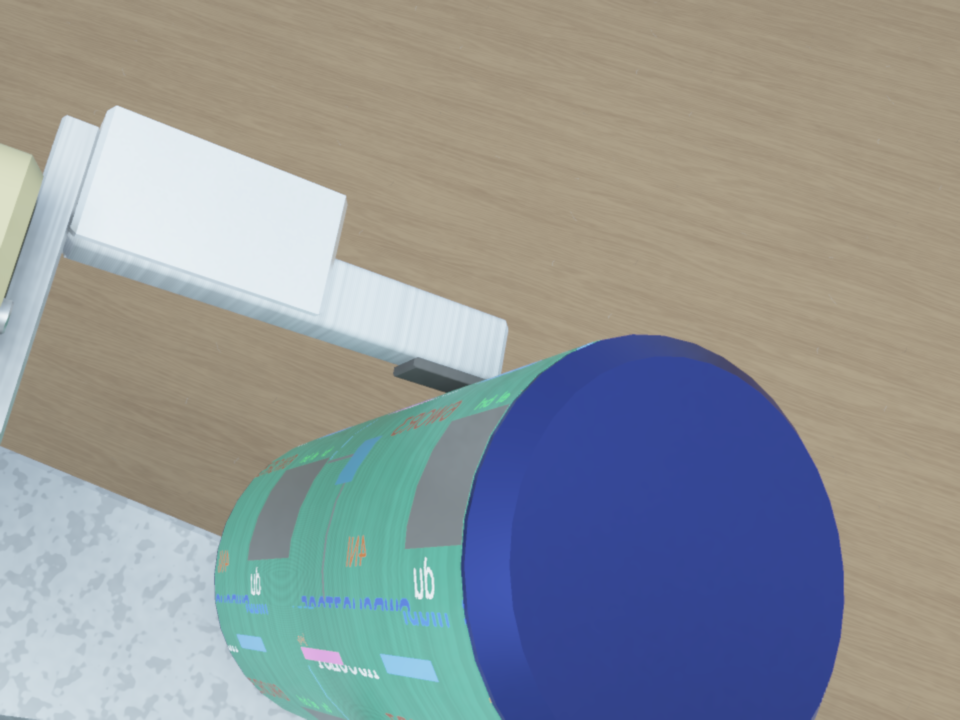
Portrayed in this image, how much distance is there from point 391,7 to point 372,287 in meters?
1.359

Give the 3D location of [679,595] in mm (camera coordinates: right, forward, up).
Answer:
(26, 134, -31)

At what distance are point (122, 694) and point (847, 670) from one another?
0.916m

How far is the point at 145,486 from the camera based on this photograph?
1.129 meters

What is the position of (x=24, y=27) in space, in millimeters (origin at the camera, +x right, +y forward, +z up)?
(-650, 1444, 475)

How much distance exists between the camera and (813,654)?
14.4cm

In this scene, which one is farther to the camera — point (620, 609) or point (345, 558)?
point (345, 558)

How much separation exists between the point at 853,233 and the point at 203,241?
1.213 m

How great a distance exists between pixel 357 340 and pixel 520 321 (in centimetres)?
103.4

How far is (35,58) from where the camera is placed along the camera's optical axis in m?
1.417

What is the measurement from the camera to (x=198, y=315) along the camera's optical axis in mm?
1226

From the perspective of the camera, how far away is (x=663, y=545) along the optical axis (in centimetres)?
13.4

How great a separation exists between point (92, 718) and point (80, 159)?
0.551 feet

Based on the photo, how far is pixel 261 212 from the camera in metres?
0.174

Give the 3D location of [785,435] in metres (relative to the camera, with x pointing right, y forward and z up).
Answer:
(0.045, 0.149, -0.011)

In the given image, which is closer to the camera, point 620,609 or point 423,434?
point 620,609

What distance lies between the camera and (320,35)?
4.677ft

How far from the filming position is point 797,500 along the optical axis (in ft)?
0.486

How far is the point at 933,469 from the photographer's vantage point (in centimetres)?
111.8
